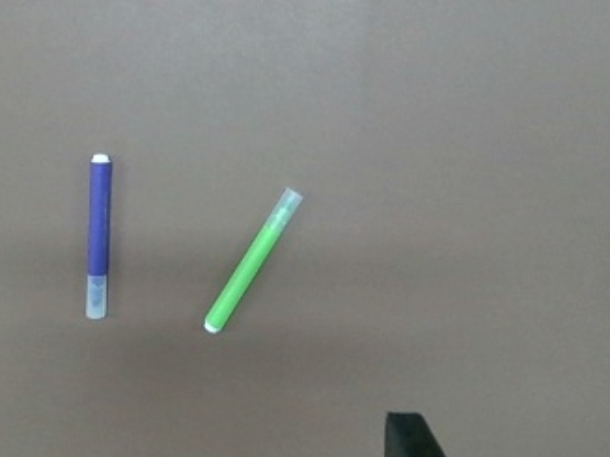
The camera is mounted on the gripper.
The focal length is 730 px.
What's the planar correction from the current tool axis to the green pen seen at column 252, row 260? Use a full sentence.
The in-plane displacement from the gripper axis to the green pen seen at column 252, row 260 amounts to 36 millimetres to the right and 54 millimetres down.
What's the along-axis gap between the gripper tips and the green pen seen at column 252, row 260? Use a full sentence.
The green pen seen at column 252, row 260 lies ahead of the gripper tips, along the gripper axis, by 403 millimetres.
